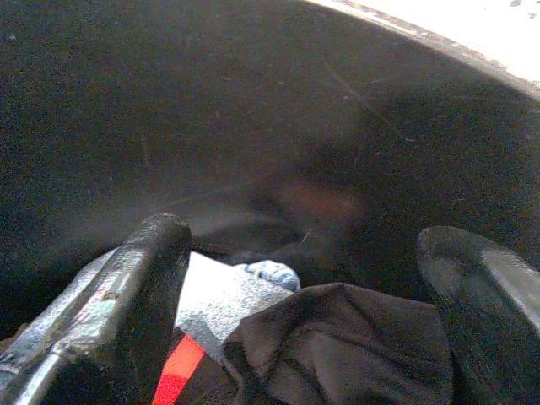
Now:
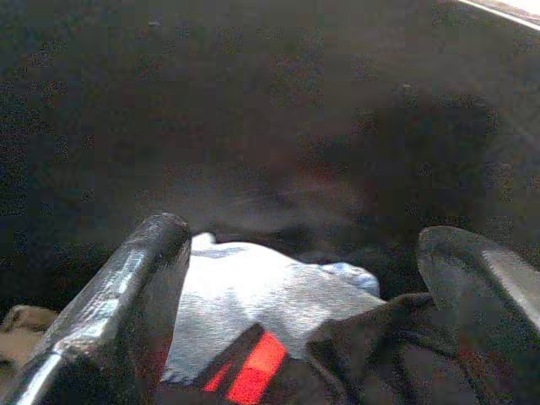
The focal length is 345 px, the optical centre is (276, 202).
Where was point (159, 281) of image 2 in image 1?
on the gripper
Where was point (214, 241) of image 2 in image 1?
hidden
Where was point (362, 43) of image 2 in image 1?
[249, 53]
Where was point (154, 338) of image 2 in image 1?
on the gripper
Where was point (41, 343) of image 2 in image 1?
on the gripper
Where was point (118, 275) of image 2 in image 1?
on the gripper
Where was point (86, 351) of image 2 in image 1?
on the gripper
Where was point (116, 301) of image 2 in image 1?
on the gripper
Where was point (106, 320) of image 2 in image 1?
on the gripper
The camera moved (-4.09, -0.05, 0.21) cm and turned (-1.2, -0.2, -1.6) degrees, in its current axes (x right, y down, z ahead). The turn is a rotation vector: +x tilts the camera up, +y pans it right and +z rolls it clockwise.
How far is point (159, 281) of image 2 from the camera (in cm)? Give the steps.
Same point in image 1: it moves with the camera, so can't triangulate
Estimated depth ≈ 7.2 cm
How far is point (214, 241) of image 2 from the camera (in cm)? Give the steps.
Same point in image 1: hidden, so can't triangulate
Estimated depth ≈ 22.2 cm
